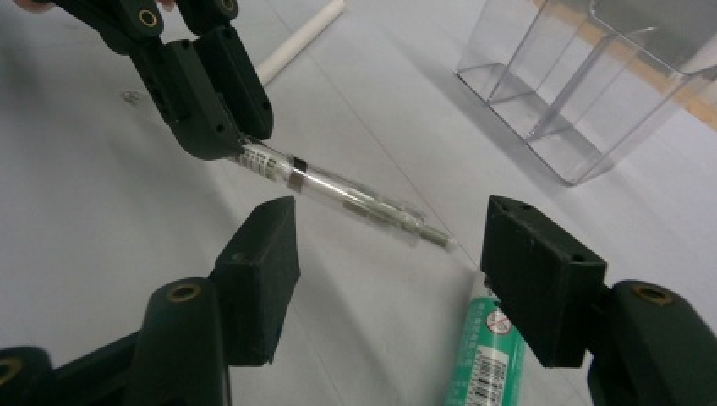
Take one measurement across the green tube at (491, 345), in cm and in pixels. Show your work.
True size ≈ 2.3 cm
Edge pixels: (462, 338), (522, 353)
Apparent size = sqrt((522 - 462)^2 + (353 - 338)^2) = 62 px
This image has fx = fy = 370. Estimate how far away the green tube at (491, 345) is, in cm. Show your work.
Depth = focal length * true size / apparent size = 370 * 2.3 / 62 = 13.7 cm
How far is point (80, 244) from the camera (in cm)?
15.8
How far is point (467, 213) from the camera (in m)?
0.209
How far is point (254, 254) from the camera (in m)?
0.072
